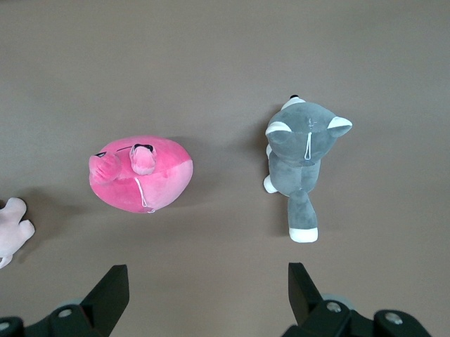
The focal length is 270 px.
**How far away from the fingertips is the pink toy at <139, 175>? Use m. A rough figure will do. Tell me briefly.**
The separation between the fingertips and the pink toy at <139, 175> measures 0.31 m.

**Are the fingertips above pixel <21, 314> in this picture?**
Yes.

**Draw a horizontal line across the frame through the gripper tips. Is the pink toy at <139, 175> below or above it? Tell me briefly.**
In the frame, the pink toy at <139, 175> is above the gripper tips.

